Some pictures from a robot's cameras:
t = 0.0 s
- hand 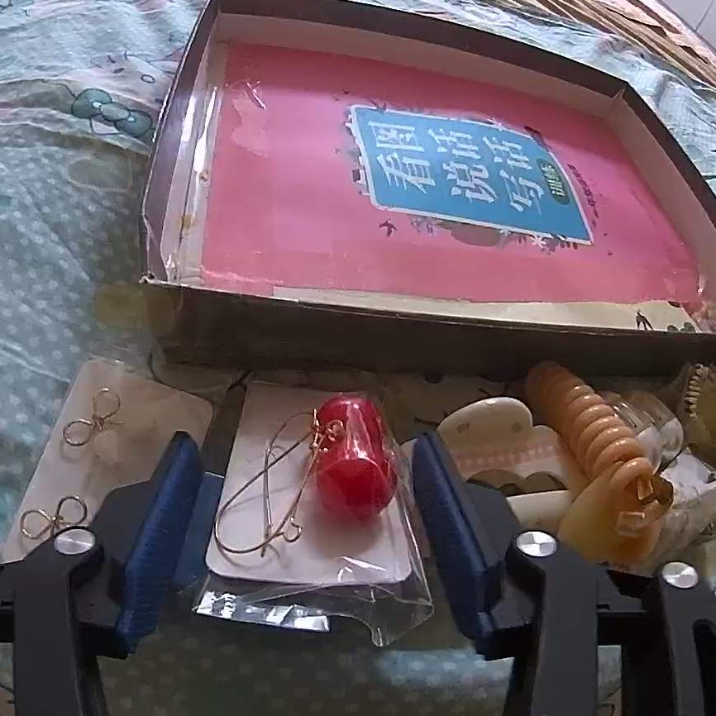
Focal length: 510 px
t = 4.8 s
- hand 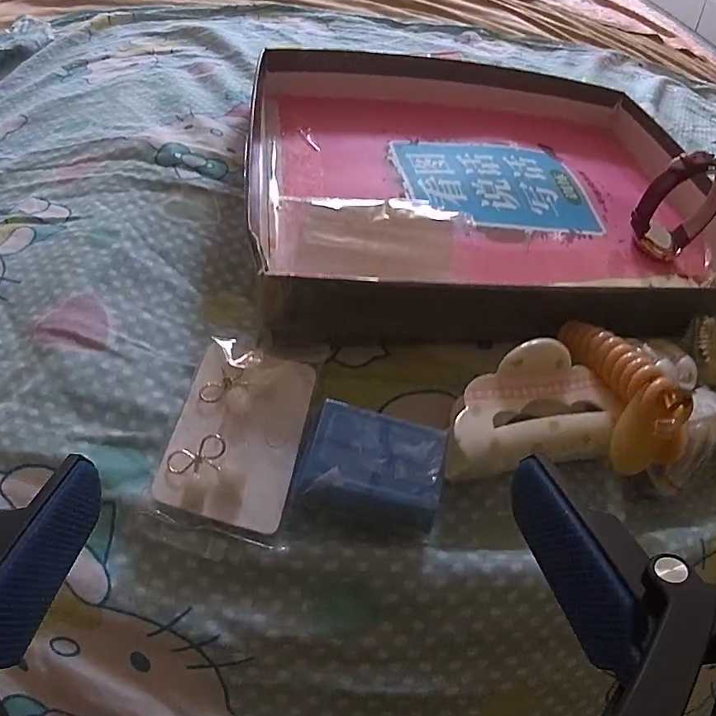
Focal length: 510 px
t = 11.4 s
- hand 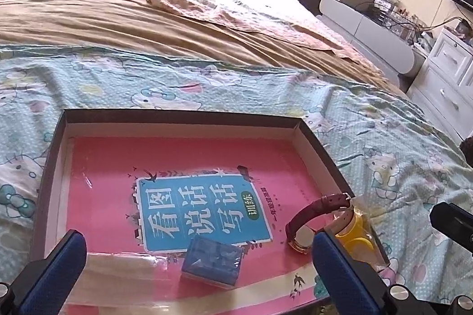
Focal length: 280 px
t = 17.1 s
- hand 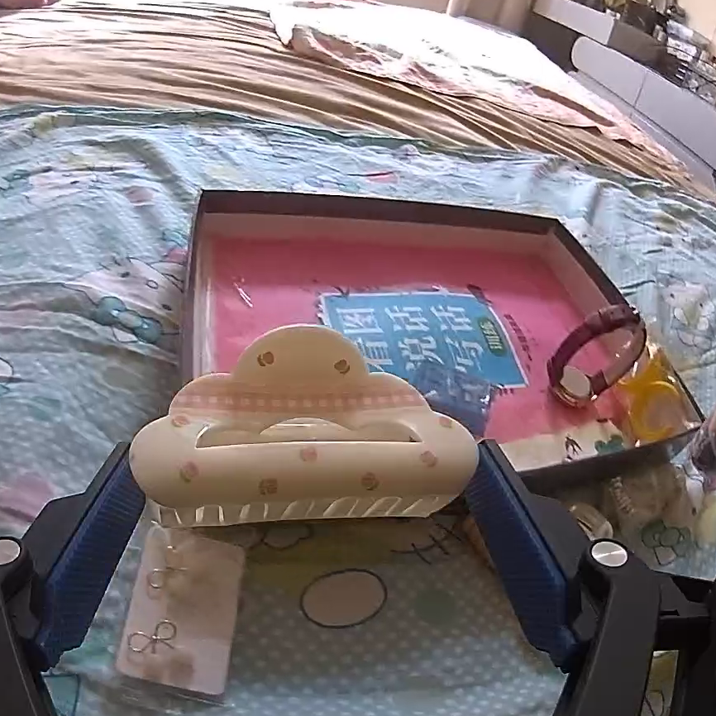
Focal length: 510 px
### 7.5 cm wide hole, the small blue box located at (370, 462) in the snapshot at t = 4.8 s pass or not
yes

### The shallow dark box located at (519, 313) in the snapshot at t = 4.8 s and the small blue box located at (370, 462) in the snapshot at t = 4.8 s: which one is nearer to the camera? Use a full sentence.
Looking at the shallow dark box located at (519, 313) in the snapshot at t = 4.8 s and the small blue box located at (370, 462) in the snapshot at t = 4.8 s, the camera sits closer to the small blue box.

